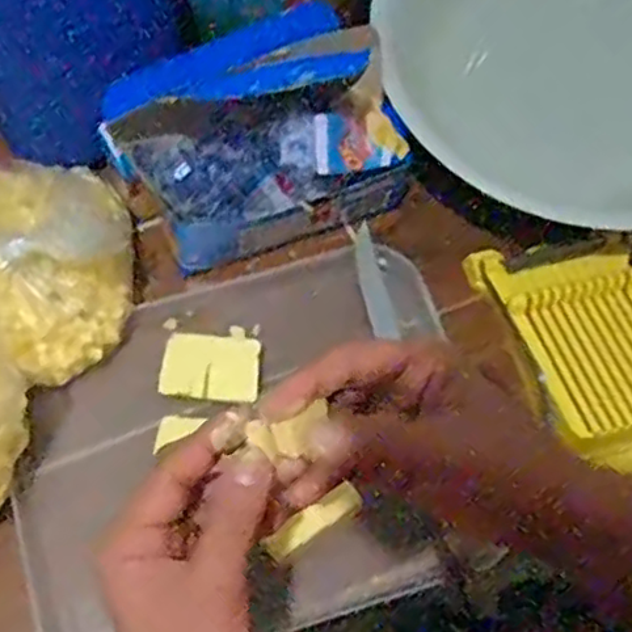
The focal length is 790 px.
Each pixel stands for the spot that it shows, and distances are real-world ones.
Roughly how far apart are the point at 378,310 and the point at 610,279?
167mm

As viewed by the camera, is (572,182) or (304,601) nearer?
(304,601)

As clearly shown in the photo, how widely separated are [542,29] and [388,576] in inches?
21.28

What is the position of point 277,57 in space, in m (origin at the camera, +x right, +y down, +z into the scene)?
(-0.025, -0.167, 0.517)

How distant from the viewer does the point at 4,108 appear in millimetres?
578

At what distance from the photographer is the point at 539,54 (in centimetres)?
79.6

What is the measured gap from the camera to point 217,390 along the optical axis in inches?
20.96

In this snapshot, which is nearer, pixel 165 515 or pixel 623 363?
pixel 165 515

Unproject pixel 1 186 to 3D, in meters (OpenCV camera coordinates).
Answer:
(-0.220, -0.091, 0.546)

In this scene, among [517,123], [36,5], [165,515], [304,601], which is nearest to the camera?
[165,515]

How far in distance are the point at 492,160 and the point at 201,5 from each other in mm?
432

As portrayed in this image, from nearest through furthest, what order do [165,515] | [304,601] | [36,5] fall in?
[165,515]
[304,601]
[36,5]

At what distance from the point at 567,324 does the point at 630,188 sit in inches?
12.59

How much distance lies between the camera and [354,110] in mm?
552

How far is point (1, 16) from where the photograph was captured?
0.551 metres

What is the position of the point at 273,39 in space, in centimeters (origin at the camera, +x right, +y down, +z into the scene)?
(-3.0, -19.3, 56.3)

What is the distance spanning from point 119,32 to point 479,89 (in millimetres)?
418

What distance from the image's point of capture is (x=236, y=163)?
0.542 m

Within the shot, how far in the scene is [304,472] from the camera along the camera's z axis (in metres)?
0.327

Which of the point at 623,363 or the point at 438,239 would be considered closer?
the point at 623,363

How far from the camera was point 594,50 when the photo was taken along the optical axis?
2.473 feet

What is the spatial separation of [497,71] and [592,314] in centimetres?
34.6

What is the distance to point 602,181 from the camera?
0.830 m
